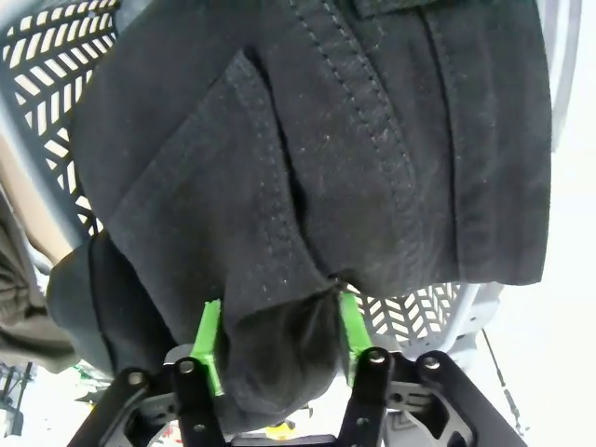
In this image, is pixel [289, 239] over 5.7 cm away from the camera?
Yes

